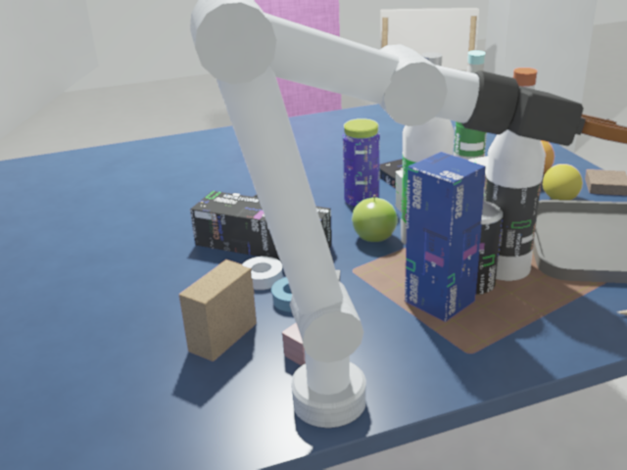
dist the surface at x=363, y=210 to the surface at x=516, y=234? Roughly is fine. 24 cm
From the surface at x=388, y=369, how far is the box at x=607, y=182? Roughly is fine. 64 cm
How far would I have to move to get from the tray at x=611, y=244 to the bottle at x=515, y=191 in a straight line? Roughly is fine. 25 cm
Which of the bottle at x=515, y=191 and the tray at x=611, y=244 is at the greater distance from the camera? the tray
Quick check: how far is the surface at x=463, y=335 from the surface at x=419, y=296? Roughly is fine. 8 cm
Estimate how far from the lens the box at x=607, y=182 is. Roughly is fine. 123 cm
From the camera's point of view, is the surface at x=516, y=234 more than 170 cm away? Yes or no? no
